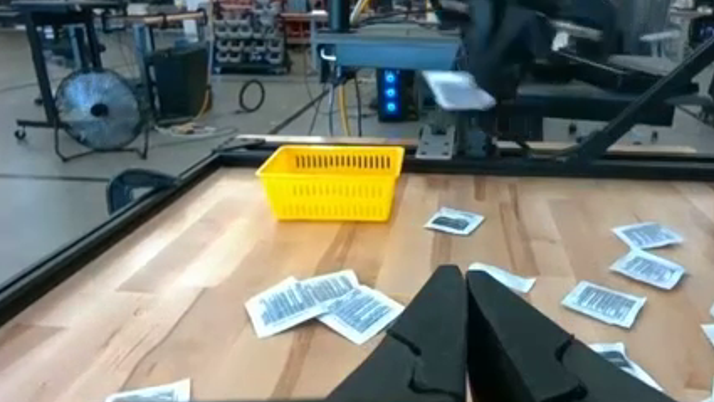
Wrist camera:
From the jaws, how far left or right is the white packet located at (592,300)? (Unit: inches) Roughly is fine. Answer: right by 5 in
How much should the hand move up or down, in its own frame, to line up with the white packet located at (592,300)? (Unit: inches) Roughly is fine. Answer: down by 7 in
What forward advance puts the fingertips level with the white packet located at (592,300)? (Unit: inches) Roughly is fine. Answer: 11 in
